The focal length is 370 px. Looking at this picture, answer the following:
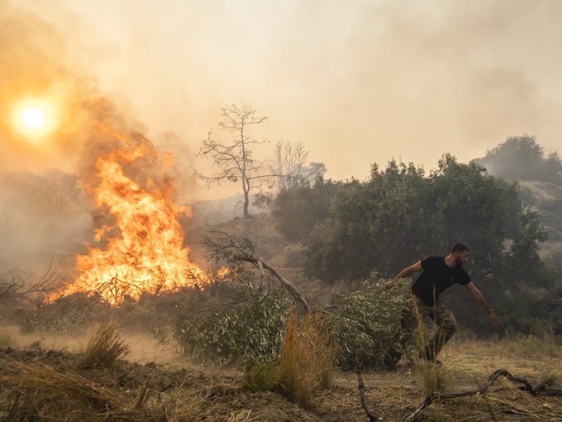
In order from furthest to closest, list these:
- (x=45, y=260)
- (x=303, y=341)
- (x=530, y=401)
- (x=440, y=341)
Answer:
1. (x=45, y=260)
2. (x=440, y=341)
3. (x=303, y=341)
4. (x=530, y=401)

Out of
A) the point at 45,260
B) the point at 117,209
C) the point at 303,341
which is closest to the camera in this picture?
the point at 303,341

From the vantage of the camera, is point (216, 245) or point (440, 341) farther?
point (216, 245)

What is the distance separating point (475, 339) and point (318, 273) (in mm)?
9120

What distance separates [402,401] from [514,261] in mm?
16242

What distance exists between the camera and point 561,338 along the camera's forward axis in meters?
12.5

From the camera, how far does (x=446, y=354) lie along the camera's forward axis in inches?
366

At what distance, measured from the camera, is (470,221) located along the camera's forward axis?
62.0ft

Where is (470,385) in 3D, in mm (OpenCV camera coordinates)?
(2837, 2610, 5533)

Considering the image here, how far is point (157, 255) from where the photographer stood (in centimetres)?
1444

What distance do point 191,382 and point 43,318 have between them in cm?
939

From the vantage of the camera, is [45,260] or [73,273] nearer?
[73,273]

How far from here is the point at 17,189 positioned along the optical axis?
34.6 m

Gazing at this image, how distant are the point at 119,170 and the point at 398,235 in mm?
13344

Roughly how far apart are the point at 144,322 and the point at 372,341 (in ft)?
28.2

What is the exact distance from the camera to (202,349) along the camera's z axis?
27.8ft

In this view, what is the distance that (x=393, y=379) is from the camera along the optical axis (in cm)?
643

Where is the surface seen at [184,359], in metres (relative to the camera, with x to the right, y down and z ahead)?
(-2.33, 3.58, 8.78)

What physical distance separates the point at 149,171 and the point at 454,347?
45.3 ft

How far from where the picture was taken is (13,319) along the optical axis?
12.6 meters

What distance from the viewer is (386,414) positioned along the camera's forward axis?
4.28 metres

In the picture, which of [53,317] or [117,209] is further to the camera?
[117,209]

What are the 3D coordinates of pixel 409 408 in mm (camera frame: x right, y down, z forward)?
(1517, 2338, 4355)
